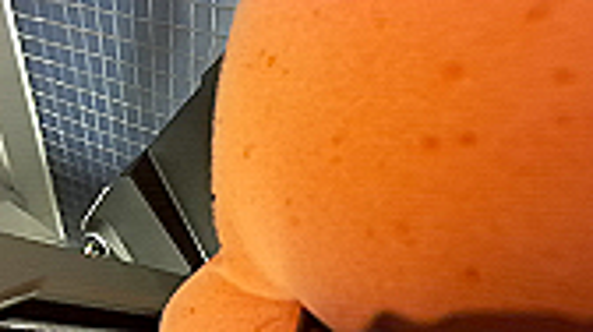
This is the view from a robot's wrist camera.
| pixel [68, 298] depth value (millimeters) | 224 |
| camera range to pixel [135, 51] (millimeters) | 701 |
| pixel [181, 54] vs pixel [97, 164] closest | pixel [181, 54] |
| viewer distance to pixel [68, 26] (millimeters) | 754 |
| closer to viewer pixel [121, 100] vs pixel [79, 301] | pixel [79, 301] |
